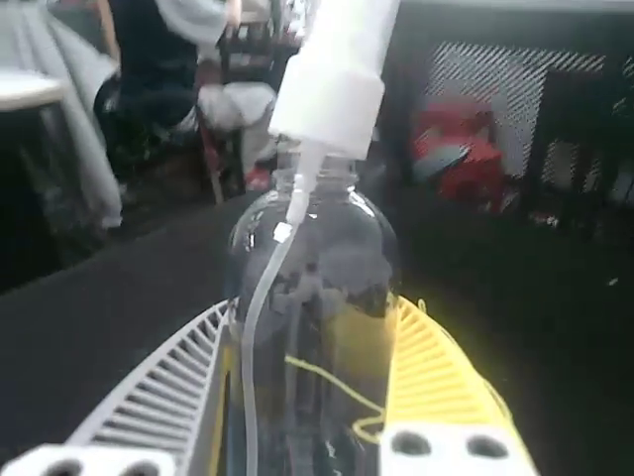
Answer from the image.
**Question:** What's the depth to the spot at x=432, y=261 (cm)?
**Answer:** About 38.5 cm.

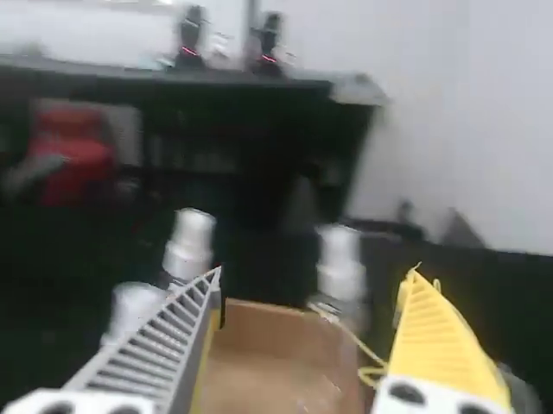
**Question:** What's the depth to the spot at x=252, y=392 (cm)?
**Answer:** About 29.9 cm.

